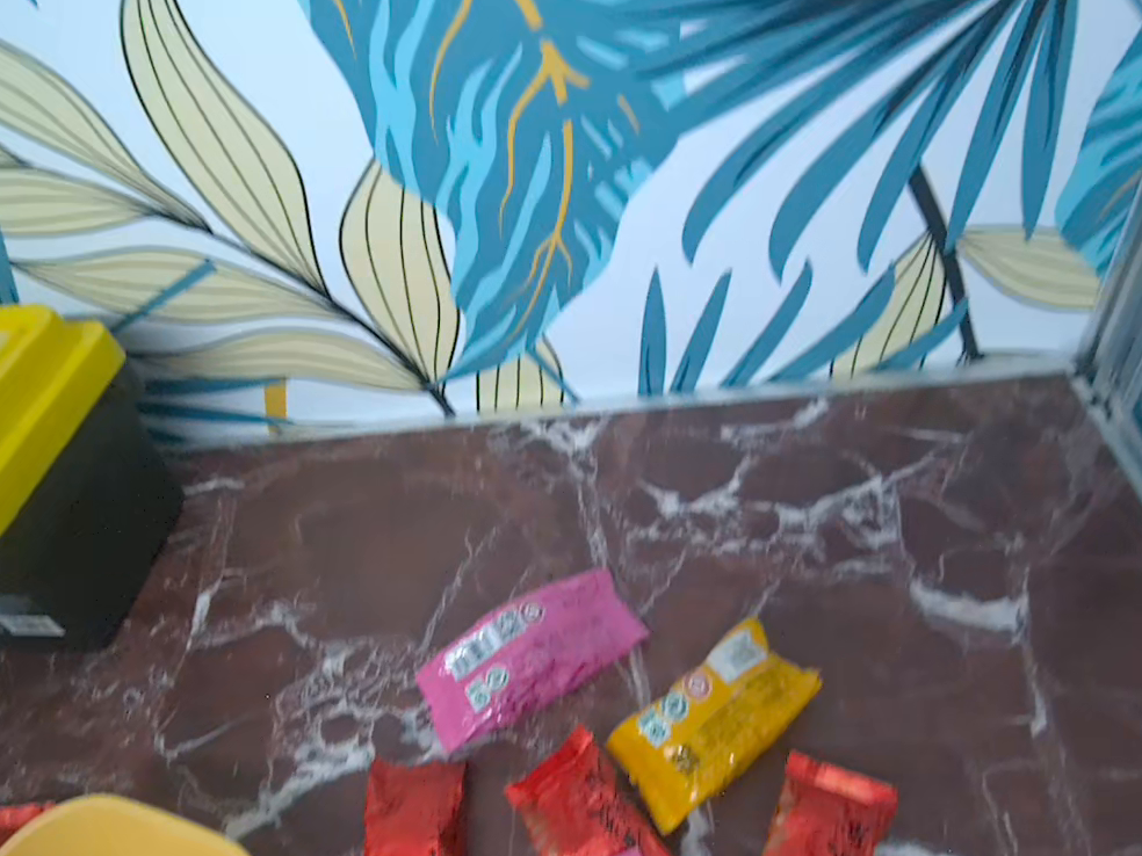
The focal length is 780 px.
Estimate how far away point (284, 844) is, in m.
0.389
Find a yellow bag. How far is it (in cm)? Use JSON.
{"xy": [695, 739], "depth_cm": 35.7}
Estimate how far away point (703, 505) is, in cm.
46.0
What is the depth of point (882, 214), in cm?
48.3
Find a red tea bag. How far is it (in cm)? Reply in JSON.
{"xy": [835, 806], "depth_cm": 33.4}
